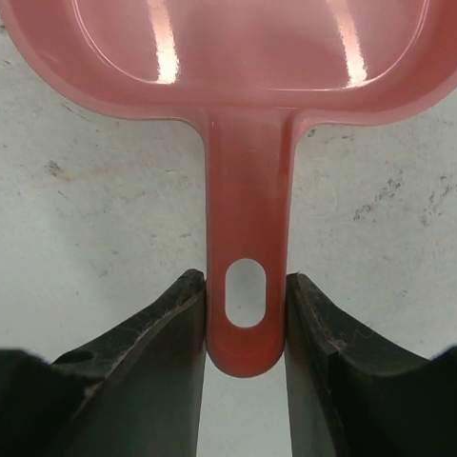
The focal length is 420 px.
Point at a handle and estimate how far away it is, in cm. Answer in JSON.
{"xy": [248, 137], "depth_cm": 11.6}
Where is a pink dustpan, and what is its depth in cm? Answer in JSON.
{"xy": [257, 69], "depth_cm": 13.9}
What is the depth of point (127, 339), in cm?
8.1
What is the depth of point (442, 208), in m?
0.214
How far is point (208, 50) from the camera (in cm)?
13.9
